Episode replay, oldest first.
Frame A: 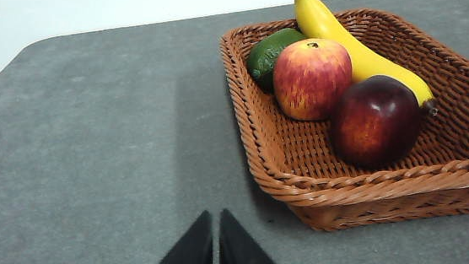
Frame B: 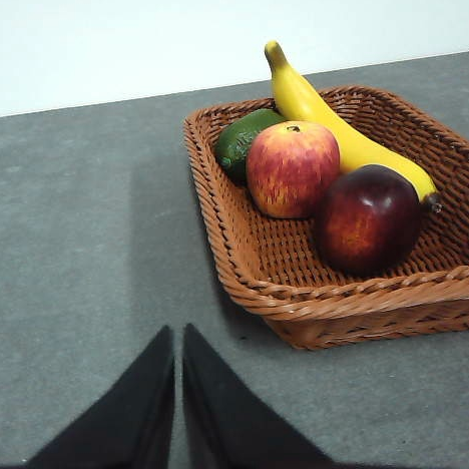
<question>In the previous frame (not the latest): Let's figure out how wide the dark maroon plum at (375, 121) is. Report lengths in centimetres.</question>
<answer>Around 5.9 centimeters.</answer>
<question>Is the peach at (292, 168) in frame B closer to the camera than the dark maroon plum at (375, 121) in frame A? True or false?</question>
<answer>False.</answer>
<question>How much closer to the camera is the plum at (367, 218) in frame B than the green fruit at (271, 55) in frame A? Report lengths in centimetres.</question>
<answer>12.1 centimeters.</answer>
